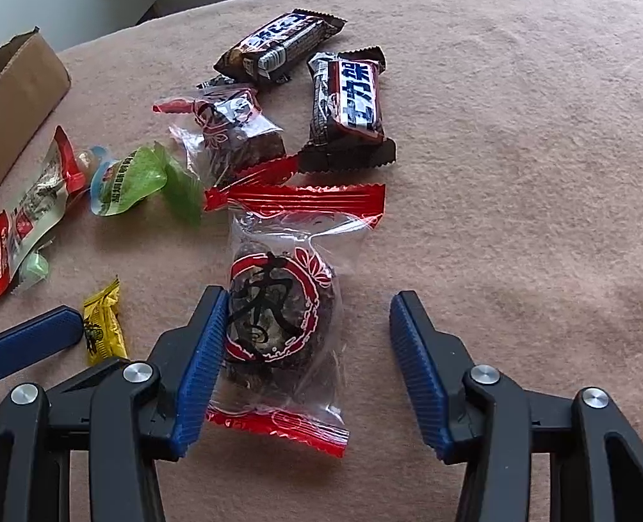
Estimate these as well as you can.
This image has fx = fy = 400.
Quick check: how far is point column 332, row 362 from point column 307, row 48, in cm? 16.5 centimeters.
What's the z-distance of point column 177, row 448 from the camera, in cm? 6.8 centimeters.
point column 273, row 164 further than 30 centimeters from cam Nope.
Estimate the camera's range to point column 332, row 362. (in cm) 11.9 centimeters.
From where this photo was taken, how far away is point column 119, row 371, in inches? 3.0 inches.
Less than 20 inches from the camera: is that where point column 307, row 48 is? Yep.
